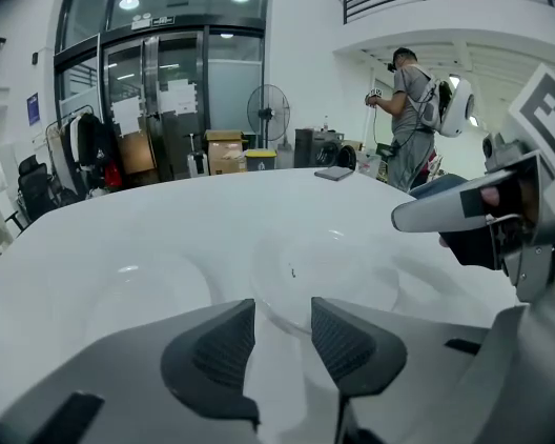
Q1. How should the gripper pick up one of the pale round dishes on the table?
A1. Grip it gently by the rim and keep it level while lifting.

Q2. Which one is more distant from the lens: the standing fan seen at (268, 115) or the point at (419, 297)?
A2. The standing fan seen at (268, 115)

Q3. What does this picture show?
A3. It shows a gripper's view across a white table with pale plates, in a bright room where a person is standing in the background.

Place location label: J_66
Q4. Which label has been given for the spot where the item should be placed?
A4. J_66

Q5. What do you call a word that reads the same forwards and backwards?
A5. A palindrome

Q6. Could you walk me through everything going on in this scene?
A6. A white table fills the foreground, with pale round plates on it and dark-tipped gripper jaws reaching in from the bottom edge. Another gripper-like device comes in from the right, and behind it a person in grey stands wearing a cap and a bulky white backpack. Along the back of the room are glass doors with papers on them, a rack of clothes, cardboard boxes and a fan.

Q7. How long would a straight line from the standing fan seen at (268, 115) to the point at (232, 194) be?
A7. About 2.19 m

